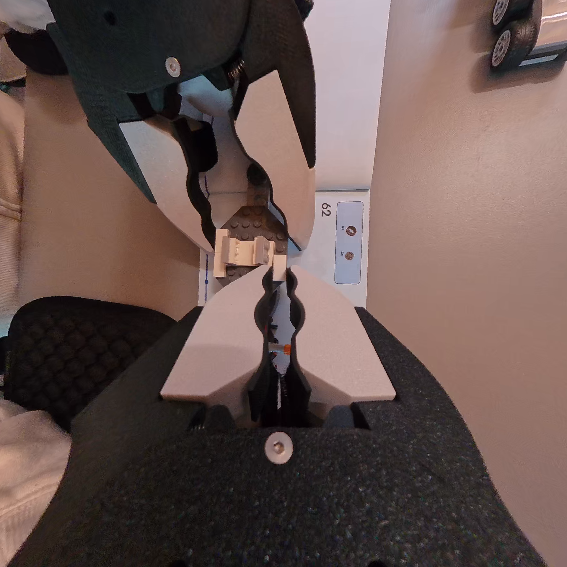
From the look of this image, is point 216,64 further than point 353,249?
No

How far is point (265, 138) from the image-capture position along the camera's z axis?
110 mm

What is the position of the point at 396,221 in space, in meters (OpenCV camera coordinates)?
(0.074, -0.041, 0.156)

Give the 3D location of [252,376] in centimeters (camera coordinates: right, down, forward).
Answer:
(-0.9, 2.7, 6.9)

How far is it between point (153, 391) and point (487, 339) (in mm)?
179

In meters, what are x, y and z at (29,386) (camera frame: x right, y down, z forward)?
(-0.217, 0.088, 0.203)

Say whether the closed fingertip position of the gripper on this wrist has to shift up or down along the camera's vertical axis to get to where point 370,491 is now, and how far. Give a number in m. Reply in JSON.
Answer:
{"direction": "down", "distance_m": 0.047}

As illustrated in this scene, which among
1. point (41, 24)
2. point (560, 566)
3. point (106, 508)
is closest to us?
point (106, 508)

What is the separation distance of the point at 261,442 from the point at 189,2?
13.6 cm

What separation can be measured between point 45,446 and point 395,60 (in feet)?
1.090

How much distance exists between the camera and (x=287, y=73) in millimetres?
94

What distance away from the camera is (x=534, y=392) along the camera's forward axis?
0.457 feet

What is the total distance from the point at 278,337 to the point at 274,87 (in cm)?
14.3

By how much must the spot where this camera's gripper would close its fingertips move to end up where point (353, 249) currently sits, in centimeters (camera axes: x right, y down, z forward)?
(5.0, -1.4, 1.7)

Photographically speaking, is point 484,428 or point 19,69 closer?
point 484,428

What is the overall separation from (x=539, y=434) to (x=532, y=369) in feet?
0.124

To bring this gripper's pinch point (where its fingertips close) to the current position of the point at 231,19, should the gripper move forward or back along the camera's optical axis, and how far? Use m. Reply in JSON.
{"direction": "back", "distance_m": 0.062}

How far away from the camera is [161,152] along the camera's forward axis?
11.8 cm

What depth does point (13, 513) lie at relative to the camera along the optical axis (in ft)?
0.423

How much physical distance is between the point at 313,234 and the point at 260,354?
0.368 ft

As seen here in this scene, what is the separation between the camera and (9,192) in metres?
0.224

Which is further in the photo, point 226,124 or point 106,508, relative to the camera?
point 226,124

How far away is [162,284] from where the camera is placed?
7.76 inches

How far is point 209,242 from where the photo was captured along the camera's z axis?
0.500 ft

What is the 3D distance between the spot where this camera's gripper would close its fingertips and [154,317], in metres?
0.116

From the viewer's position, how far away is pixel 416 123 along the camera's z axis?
15.3 cm

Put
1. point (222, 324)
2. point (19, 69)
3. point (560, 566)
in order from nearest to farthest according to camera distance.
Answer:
point (222, 324), point (560, 566), point (19, 69)
